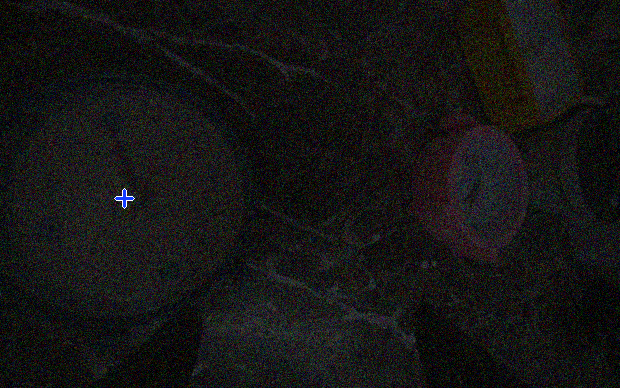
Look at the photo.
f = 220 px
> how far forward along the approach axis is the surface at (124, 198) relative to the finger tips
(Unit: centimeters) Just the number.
4.1
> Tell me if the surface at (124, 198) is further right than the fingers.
No.
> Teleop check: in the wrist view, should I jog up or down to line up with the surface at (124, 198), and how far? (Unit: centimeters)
3.3 up
